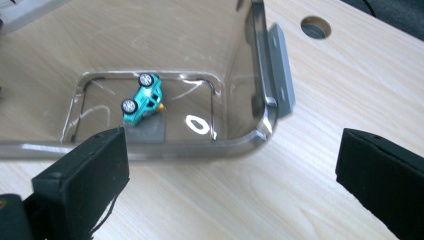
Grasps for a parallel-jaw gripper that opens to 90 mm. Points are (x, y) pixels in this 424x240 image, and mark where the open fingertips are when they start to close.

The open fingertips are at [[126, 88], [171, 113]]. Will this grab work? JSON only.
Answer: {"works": true}

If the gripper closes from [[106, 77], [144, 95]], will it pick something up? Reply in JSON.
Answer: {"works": false, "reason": "finger_hits_object"}

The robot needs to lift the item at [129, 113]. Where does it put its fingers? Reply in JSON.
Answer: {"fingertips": [[131, 95], [167, 112]]}

